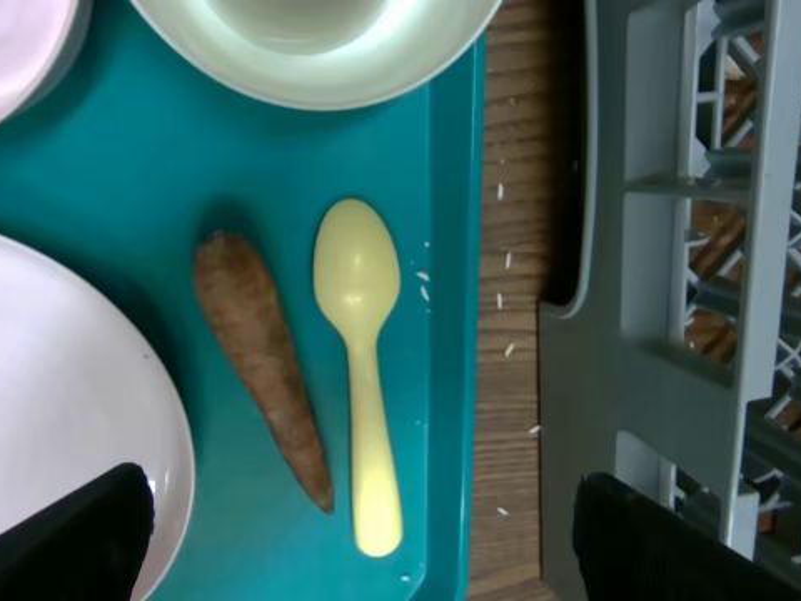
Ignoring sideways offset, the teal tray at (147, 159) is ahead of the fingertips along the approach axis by 0.125 meters.
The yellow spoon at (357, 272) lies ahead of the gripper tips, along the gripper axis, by 0.121 meters.
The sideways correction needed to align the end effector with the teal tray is 0.077 meters to the left.
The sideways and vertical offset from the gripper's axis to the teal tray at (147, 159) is 0.077 meters to the left and 0.033 meters up.
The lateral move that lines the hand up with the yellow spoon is 0.002 meters to the left.
